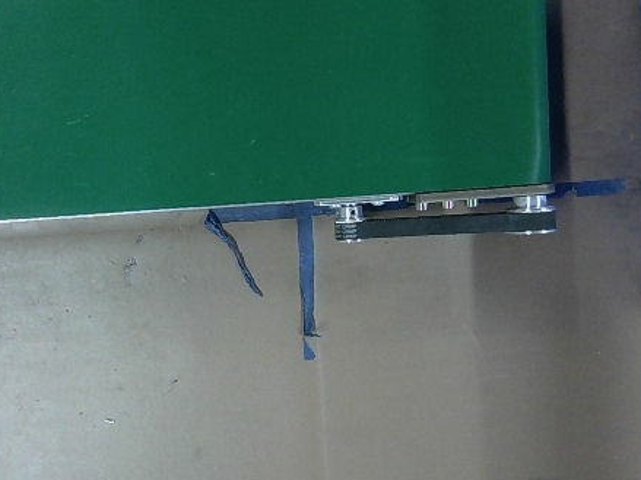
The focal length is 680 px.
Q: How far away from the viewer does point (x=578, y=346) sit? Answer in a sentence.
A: The range from the camera to point (x=578, y=346) is 18.9 in.
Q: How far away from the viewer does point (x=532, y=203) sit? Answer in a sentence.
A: The range from the camera to point (x=532, y=203) is 15.5 in.
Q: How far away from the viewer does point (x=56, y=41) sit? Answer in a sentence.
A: The range from the camera to point (x=56, y=41) is 14.3 in.
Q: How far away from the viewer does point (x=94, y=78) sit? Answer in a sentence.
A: The range from the camera to point (x=94, y=78) is 14.5 in.
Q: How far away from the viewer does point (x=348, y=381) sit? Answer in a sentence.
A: The range from the camera to point (x=348, y=381) is 18.4 in.
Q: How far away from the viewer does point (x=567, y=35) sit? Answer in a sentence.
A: The range from the camera to point (x=567, y=35) is 18.2 in.
